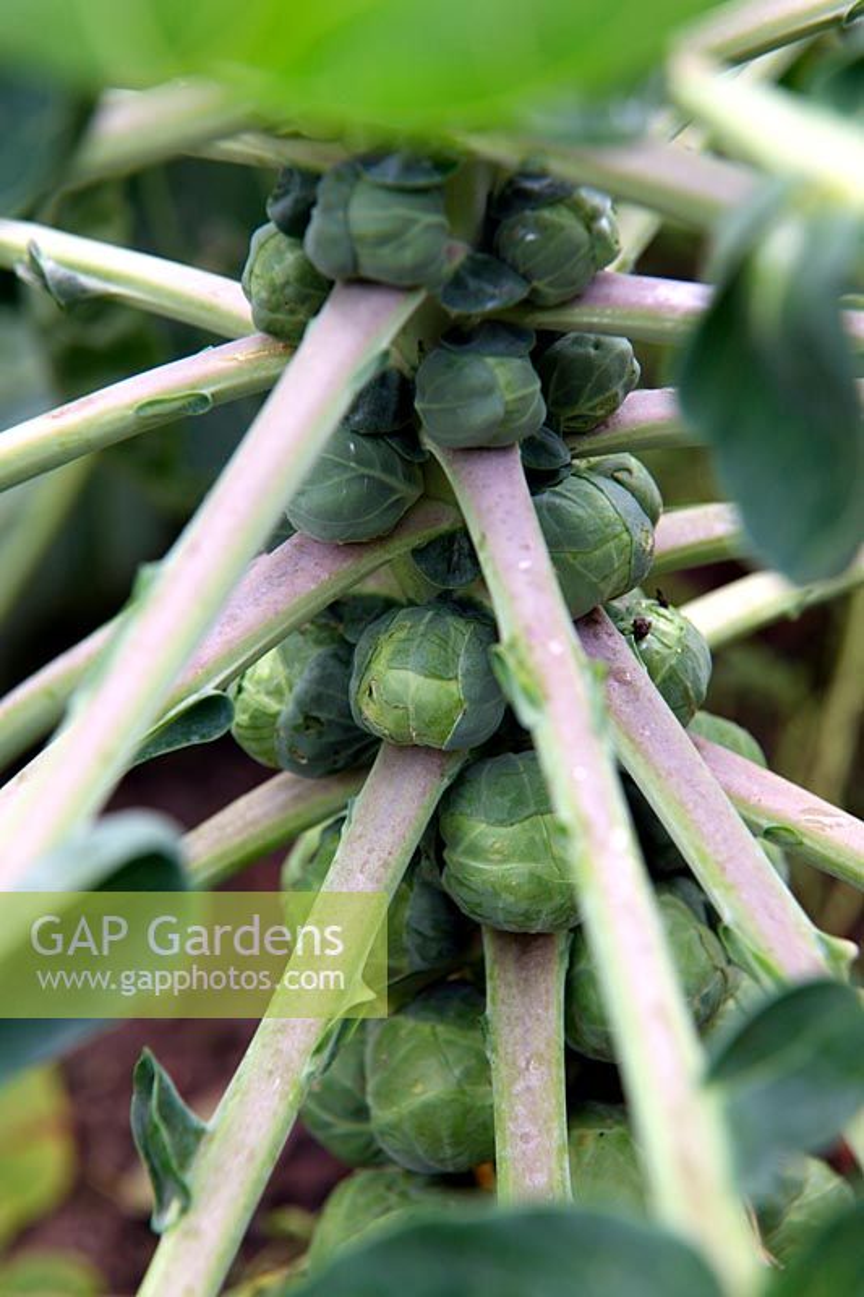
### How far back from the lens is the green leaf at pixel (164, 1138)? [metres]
0.409 m.

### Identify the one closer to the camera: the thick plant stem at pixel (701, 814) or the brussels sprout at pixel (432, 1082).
The thick plant stem sits closer.

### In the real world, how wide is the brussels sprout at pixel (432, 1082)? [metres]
Maybe 0.027 m.

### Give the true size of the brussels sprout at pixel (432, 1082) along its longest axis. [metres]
0.041 m or so.

